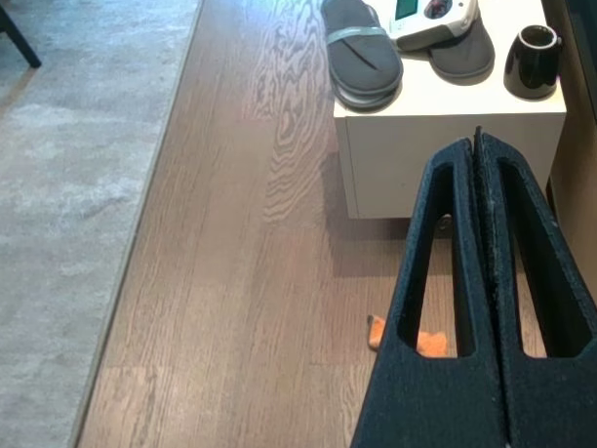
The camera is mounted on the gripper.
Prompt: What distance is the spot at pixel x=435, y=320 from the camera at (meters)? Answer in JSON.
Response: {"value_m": 1.23}

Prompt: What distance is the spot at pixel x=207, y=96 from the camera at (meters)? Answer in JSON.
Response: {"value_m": 1.63}

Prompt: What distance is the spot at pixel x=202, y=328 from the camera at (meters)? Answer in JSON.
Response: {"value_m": 1.28}

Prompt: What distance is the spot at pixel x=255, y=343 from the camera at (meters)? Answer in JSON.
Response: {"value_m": 1.24}

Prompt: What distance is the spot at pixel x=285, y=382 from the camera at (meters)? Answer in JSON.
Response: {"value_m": 1.19}

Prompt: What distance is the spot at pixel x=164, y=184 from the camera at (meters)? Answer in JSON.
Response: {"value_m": 1.49}

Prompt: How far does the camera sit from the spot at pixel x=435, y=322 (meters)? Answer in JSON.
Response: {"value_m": 1.22}

